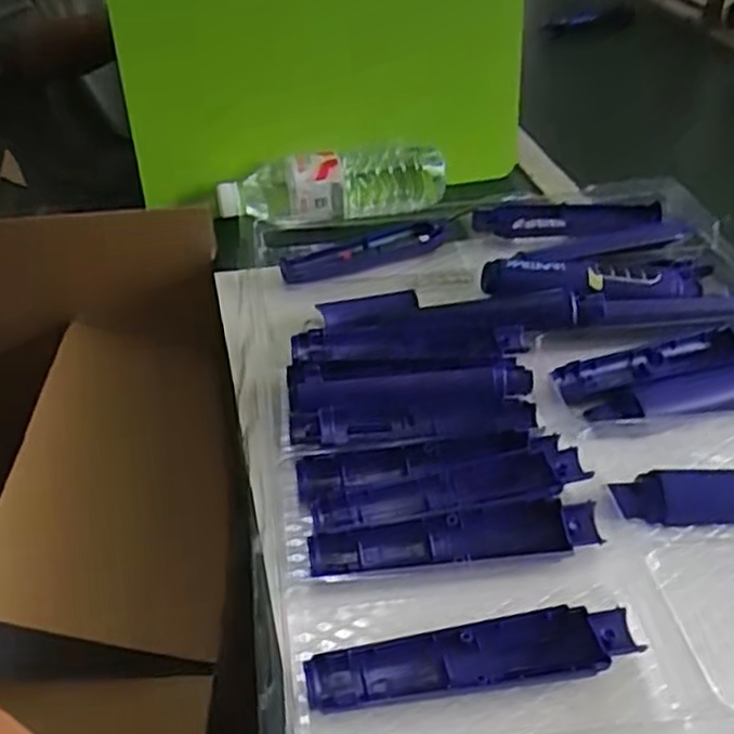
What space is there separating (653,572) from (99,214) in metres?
0.560

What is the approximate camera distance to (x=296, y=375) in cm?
56.1

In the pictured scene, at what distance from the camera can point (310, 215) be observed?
796 millimetres

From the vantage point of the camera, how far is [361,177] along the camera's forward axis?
0.828 metres

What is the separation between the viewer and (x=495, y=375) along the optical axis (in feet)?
1.848

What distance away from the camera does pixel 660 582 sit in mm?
447

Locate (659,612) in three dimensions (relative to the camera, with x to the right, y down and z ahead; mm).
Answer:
(158, 133, 431)

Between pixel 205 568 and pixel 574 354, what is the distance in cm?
40.4

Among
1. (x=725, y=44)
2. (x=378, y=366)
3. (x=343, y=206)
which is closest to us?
(x=378, y=366)

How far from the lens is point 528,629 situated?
1.358 feet

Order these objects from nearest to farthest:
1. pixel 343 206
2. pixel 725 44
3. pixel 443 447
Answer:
pixel 443 447 < pixel 343 206 < pixel 725 44

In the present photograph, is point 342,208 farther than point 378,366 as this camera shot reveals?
Yes

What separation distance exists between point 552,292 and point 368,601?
0.970ft

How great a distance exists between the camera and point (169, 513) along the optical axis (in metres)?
0.741

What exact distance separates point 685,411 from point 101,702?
461mm

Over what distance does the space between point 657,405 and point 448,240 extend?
282 mm

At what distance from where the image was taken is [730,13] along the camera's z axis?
4.429ft

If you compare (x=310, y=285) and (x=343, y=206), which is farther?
(x=343, y=206)

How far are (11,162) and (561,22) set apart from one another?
113.2 centimetres

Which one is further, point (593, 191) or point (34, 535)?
point (593, 191)

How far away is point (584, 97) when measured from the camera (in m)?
1.497

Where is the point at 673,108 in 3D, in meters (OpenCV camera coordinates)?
(0.555, -0.467, 1.506)

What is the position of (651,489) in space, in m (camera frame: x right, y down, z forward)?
(0.176, 0.077, 0.501)
